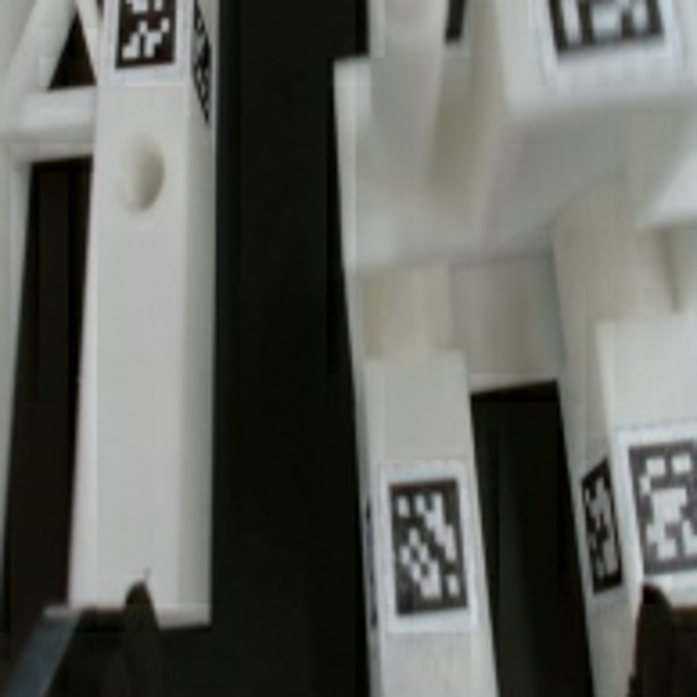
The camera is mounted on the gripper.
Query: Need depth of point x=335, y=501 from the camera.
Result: 0.187 m
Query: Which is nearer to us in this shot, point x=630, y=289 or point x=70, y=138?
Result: point x=630, y=289
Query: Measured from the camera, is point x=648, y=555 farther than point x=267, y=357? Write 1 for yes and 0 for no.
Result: 0
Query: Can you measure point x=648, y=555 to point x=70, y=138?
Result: 0.194 m
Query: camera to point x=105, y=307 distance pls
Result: 0.171 m
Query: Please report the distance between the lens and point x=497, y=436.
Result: 0.187 m
